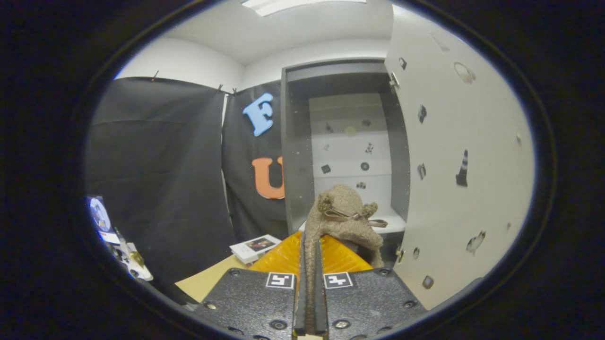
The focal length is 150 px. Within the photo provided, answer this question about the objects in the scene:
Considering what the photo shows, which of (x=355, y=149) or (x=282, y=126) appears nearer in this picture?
(x=282, y=126)

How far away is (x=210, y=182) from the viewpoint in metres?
0.952

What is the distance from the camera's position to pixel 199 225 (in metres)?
0.830

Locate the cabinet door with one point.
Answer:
[453,188]

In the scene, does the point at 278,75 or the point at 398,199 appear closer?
the point at 398,199

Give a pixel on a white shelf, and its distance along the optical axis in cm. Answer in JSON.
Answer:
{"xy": [393, 223], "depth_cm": 40.6}

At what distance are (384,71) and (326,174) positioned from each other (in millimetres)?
520

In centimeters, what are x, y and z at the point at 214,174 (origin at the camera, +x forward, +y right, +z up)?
(98.4, -67.4, 1.0)

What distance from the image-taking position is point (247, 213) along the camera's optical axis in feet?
3.339

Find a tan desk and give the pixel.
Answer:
(208, 281)

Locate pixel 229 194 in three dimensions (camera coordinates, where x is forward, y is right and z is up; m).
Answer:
(1.063, -0.588, -0.161)

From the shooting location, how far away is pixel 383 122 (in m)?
0.583

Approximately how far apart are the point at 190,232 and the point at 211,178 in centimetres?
46.9

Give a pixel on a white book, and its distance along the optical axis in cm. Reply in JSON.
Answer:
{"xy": [254, 248], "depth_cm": 62.1}

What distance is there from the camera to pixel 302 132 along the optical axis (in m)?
0.559

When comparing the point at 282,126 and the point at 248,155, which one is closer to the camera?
the point at 282,126

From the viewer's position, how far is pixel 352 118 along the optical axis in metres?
0.624

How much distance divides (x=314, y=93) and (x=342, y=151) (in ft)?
1.041

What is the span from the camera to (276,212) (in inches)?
37.18

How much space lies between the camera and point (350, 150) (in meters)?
0.635

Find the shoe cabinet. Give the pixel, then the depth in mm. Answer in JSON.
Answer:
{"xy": [298, 141], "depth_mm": 511}

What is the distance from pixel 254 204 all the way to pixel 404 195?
897mm
